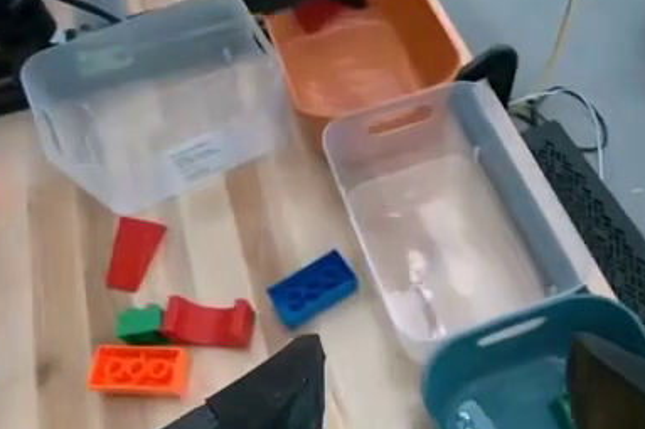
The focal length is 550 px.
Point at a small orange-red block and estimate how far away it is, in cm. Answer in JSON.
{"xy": [133, 370], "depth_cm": 40.1}
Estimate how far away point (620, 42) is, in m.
1.79
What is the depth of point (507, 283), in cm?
44.6
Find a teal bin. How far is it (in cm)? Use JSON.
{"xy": [495, 370], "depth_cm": 40.2}
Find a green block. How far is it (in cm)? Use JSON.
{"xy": [140, 320], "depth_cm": 40.5}
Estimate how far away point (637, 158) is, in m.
1.57
